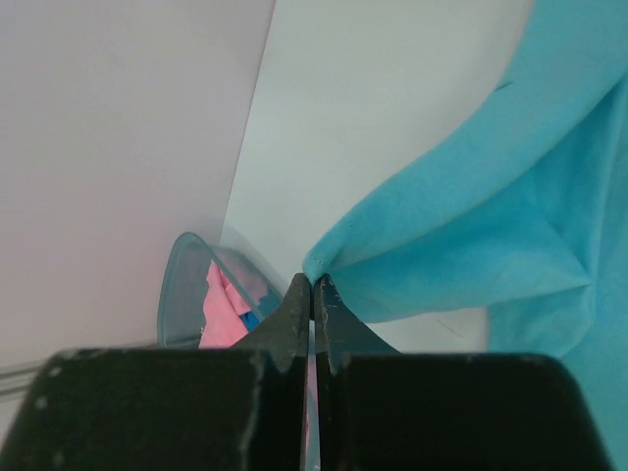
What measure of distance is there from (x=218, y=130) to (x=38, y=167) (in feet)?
0.693

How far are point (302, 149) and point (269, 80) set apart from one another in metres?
0.120

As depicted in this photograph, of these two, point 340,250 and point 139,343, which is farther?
point 139,343

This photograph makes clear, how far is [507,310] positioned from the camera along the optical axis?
0.273 m

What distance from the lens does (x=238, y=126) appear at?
0.536 metres

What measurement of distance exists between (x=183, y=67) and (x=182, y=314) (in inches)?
14.43

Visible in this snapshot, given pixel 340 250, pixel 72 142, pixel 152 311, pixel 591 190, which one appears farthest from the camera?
pixel 152 311

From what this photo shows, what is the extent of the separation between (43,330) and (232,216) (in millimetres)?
289

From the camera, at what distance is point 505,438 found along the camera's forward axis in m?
0.030

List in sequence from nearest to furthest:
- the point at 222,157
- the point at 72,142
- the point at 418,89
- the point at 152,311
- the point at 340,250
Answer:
1. the point at 340,250
2. the point at 418,89
3. the point at 72,142
4. the point at 222,157
5. the point at 152,311

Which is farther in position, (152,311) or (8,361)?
(152,311)

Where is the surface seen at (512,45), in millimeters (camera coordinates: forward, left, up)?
(271, -139, 138)

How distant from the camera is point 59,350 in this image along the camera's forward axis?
1.727 feet

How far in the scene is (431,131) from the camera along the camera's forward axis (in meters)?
0.322

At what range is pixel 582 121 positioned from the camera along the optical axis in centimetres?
23.6

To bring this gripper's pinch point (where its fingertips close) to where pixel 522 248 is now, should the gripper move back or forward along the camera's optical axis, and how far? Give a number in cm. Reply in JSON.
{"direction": "forward", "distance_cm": 9.5}

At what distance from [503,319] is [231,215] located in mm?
413

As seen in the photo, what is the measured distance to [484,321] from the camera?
0.292 meters

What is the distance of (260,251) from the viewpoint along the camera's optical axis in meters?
0.520

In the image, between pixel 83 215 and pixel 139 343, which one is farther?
pixel 139 343

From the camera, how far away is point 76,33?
0.377m

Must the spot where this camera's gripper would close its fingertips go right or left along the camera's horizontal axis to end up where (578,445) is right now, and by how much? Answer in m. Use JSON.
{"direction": "right", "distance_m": 0.022}

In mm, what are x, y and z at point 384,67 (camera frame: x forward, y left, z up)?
(356, -62, 160)

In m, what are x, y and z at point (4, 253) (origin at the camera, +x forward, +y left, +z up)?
(0.429, 0.354, -0.017)

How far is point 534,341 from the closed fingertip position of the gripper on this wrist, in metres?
0.193

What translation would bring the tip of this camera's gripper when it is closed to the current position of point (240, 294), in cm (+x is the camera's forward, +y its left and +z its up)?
(26.8, 8.1, -4.4)

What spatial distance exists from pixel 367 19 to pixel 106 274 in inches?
17.75
